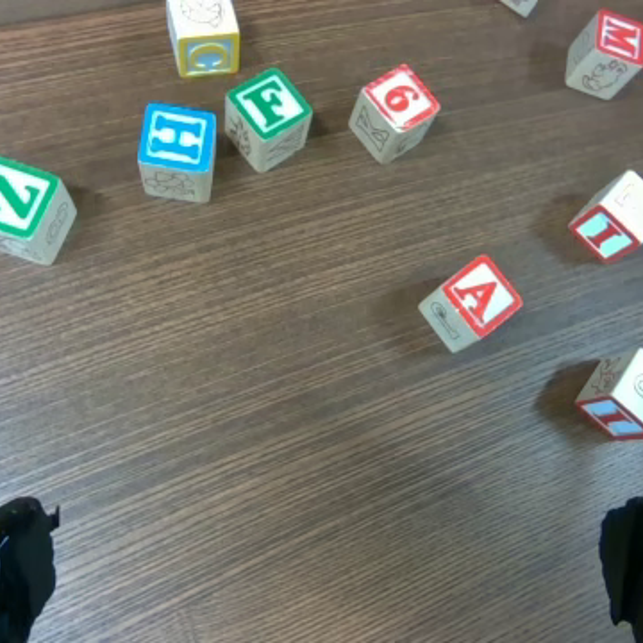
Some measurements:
Determine the lateral and vertical displacement of the end effector required to align it with the green-faced cube at (268, 108) in the gripper's own frame.
(1) left: 3 cm, then up: 4 cm
(2) left: 3 cm, then down: 4 cm
(3) right: 3 cm, then up: 4 cm
(4) right: 3 cm, then down: 4 cm
Answer: (1) left: 3 cm, then up: 4 cm
To aim at the yellow-faced cube at (208, 59), where should the TCP go, across and up or down?
(1) left: 6 cm, then down: 6 cm
(2) left: 6 cm, then up: 6 cm
(3) right: 6 cm, then down: 6 cm
(4) right: 6 cm, then up: 6 cm
Answer: (2) left: 6 cm, then up: 6 cm
State whether the red-faced cube at (395, 108) appears left or right of the gripper.
(1) right
(2) left
Answer: (1) right
What depth would a depth sensor at the camera report for the yellow-faced cube at (208, 59)?
(1) 28 cm
(2) 44 cm
Answer: (1) 28 cm
if the hand moves 9.6 cm straight ahead, does it still fall short of the red-faced cube at (395, 108)
(1) Yes
(2) No
Answer: (1) Yes
camera view, up or down, to get the fingers pointed at the red-faced cube at (395, 108)
(1) up
(2) down
Answer: (1) up
How far forward, along the gripper's axis, is the green-faced cube at (268, 108) from the tips of the jaws?
(1) 30 cm
(2) 20 cm
(3) 45 cm
Answer: (2) 20 cm
